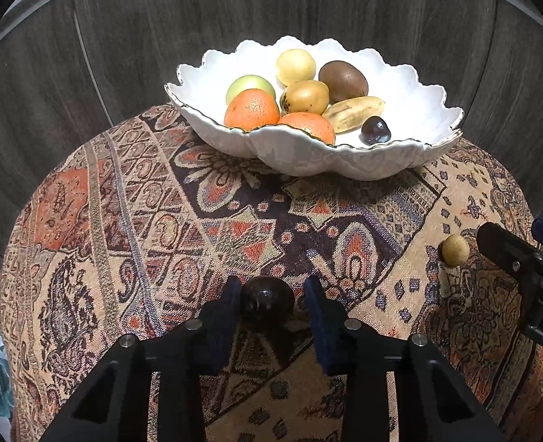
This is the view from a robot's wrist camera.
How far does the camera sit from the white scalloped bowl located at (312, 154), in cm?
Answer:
Approximately 11.1 cm.
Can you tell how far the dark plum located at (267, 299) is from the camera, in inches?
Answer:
Approximately 4.0 in.
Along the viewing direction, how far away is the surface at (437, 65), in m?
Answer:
Approximately 0.225 m.
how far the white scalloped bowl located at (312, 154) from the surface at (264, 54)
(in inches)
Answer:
Approximately 9.6 in.
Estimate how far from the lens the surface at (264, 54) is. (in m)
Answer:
Approximately 0.253 m.
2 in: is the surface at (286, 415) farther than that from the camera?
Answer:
Yes.
